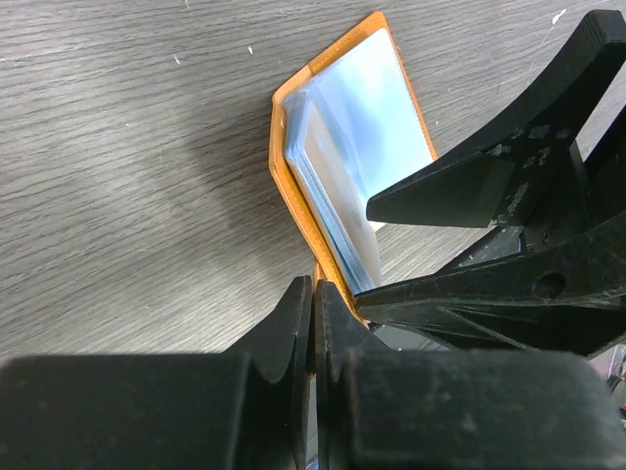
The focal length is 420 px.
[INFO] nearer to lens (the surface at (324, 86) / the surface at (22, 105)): the surface at (22, 105)
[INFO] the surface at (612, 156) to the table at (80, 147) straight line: 0.19 m
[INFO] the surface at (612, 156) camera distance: 0.15 m
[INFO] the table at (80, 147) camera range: 0.15 m
